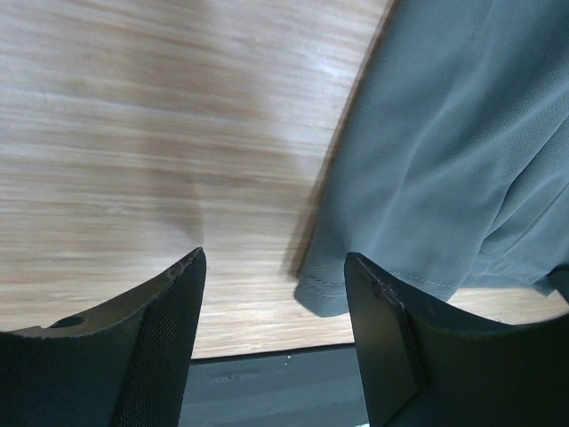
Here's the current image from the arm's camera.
depth of the point at column 418, row 374	7 cm
straight-line distance the point at column 281, row 108 to the point at column 31, row 73	8 cm
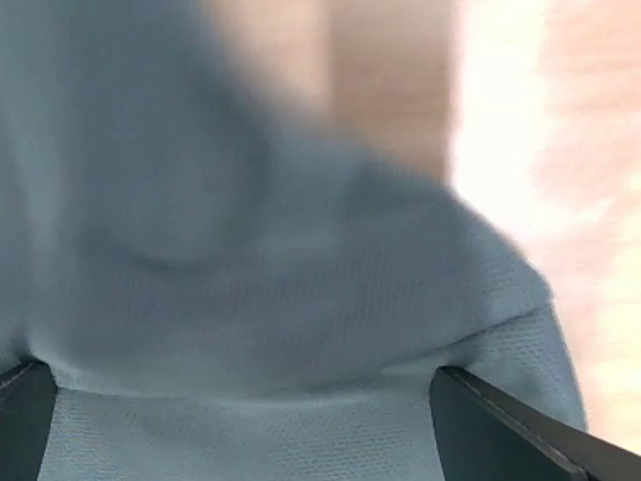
depth of the point at column 173, row 176	13 cm
straight-line distance the point at column 173, row 176 to the point at column 207, row 22	3 cm
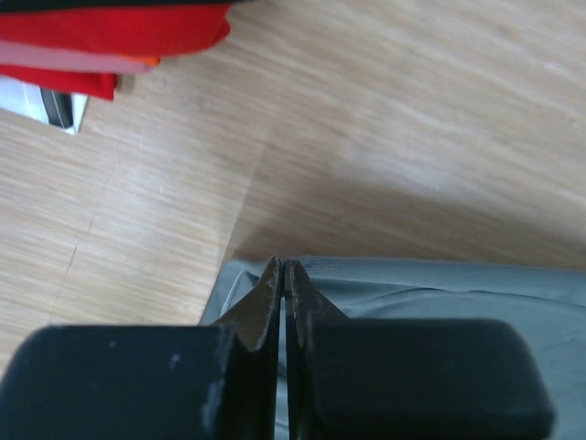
depth of the point at column 506, row 226	24 cm
straight-line distance the point at column 82, row 162 to the point at column 236, row 122	10 cm
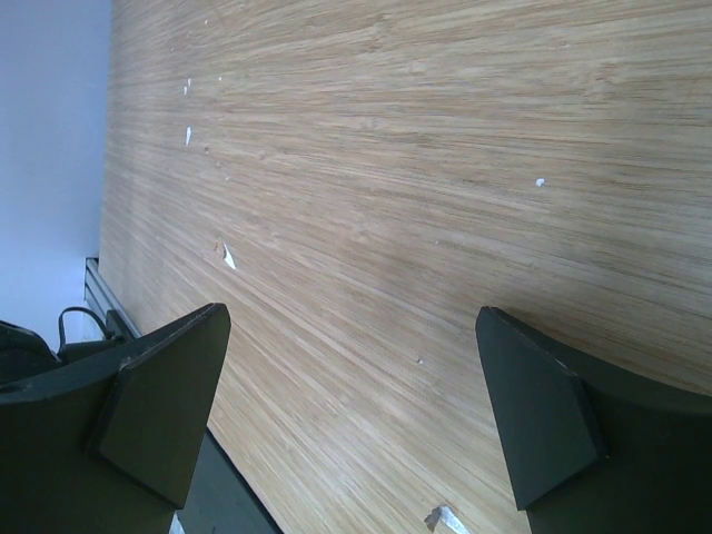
depth of the point at column 652, row 300	11 cm
straight-line distance the point at column 615, row 62 to the point at column 294, row 443	23 cm
